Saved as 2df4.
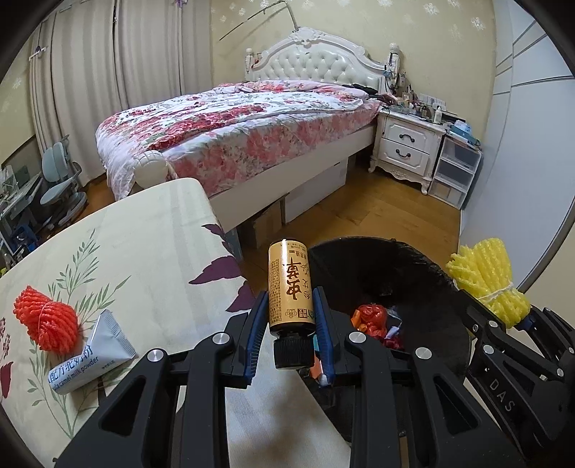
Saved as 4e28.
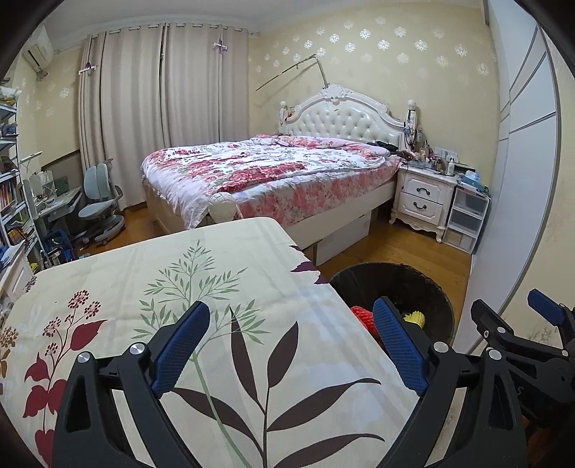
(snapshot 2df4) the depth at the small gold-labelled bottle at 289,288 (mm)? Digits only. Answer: 108
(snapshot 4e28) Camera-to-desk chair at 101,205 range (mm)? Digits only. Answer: 1636
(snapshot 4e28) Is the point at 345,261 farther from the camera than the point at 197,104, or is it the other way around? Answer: point at 197,104
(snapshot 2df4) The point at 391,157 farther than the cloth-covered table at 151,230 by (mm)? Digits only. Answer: 1288
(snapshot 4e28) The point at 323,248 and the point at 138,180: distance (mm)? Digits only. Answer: 2488
